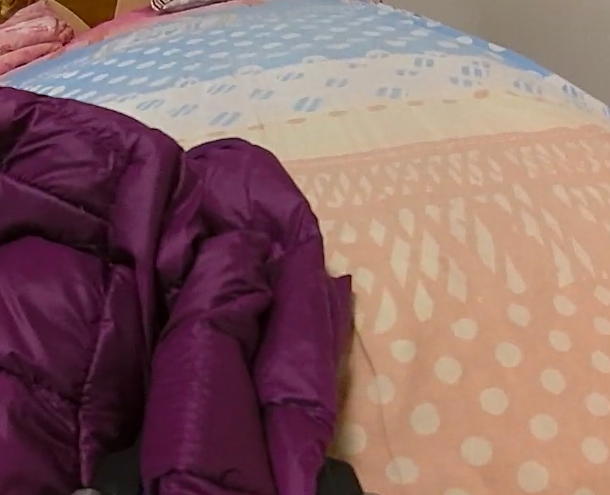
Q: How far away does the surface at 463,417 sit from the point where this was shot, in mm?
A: 113 millimetres.
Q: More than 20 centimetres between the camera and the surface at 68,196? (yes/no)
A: No.
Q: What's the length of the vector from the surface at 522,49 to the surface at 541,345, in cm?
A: 172.5 centimetres.
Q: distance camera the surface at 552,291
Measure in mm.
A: 151 millimetres.
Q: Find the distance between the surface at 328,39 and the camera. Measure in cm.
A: 53.2 centimetres.
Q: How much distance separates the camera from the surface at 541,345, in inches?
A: 5.2 inches.
